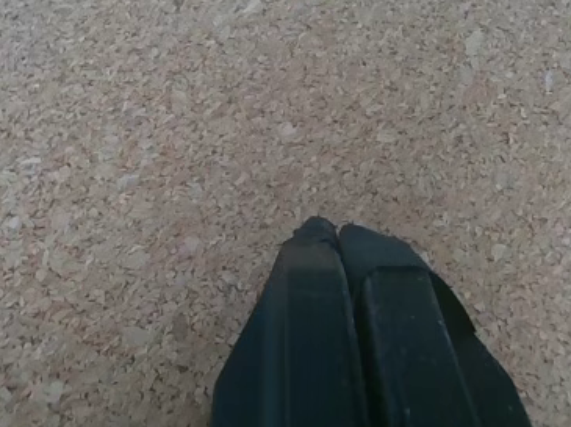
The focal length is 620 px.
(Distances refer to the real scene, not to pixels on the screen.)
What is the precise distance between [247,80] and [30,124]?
45mm

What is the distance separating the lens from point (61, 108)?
4.92 inches

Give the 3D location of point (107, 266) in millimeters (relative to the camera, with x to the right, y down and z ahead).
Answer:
(-31, 9, 108)

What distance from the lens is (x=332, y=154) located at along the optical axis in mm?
119

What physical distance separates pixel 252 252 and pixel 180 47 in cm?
5.3

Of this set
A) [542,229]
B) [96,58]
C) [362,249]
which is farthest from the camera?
[96,58]

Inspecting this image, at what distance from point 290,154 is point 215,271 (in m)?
0.028

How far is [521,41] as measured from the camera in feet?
0.440

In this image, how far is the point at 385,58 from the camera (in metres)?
0.132

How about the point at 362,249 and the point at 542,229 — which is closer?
the point at 362,249

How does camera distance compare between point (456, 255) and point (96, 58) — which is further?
point (96, 58)

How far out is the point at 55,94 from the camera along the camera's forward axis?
12.7 centimetres

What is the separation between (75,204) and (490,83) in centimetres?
8.7

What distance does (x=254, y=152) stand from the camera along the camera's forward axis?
0.392 feet

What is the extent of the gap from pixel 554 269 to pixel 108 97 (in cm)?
9.2

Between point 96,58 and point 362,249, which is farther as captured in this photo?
point 96,58

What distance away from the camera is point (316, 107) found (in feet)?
0.410

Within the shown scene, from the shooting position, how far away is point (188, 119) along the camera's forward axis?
12.4cm

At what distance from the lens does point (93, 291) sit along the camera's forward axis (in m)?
0.105

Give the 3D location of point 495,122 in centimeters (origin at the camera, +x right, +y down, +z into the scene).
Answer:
(4.2, -1.8, 12.3)

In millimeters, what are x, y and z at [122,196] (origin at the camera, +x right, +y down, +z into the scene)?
(-30, -3, 115)

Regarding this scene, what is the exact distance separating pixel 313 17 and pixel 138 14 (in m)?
0.040

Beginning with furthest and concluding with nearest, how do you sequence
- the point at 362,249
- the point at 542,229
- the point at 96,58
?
the point at 96,58, the point at 542,229, the point at 362,249
